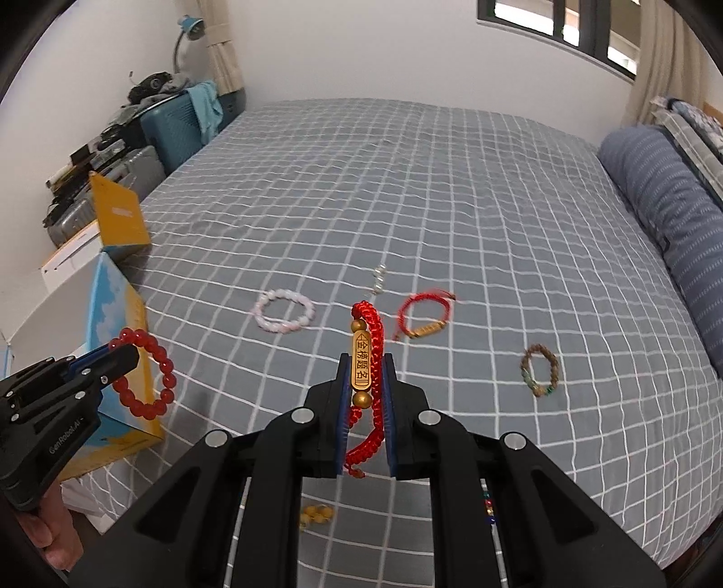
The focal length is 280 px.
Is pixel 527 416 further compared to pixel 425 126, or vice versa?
pixel 425 126

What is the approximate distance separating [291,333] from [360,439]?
0.479 ft

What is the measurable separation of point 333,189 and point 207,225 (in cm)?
27.2

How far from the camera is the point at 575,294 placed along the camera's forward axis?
13.75 inches

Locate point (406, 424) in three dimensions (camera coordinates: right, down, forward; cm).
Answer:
(1.1, 4.0, 7.8)

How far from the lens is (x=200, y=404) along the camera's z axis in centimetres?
25.2

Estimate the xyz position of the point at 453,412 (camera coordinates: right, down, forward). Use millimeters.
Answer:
(84, 116, 249)

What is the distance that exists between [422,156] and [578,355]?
59.4 centimetres

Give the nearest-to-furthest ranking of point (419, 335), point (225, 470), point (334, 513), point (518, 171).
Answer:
point (225, 470), point (334, 513), point (419, 335), point (518, 171)

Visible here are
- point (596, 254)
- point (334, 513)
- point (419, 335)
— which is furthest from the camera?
point (596, 254)

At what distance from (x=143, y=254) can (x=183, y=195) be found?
240 millimetres

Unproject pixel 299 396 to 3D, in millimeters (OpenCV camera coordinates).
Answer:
(-70, 103, 266)

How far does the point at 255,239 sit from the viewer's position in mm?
441

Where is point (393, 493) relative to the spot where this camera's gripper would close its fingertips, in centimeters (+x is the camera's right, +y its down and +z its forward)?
(2.1, 14.3, 7.7)

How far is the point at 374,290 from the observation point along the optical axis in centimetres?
35.7

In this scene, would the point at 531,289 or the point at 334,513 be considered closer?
the point at 334,513

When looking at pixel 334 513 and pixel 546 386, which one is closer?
pixel 334 513

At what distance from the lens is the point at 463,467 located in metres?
0.06

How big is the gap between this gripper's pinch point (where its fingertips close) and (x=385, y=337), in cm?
18.3

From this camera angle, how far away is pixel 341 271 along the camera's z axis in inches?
15.07

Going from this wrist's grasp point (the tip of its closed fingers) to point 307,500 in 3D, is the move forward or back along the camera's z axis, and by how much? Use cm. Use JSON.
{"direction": "forward", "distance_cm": 7.2}

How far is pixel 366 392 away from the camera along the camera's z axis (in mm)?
111

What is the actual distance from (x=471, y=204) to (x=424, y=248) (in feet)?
0.61

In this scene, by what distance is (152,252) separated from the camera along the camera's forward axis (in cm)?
43.4

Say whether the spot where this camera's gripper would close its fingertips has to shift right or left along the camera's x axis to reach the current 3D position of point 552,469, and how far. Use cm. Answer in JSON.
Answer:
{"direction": "right", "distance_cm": 4.8}

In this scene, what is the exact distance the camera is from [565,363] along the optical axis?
272mm

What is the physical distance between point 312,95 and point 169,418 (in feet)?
3.84
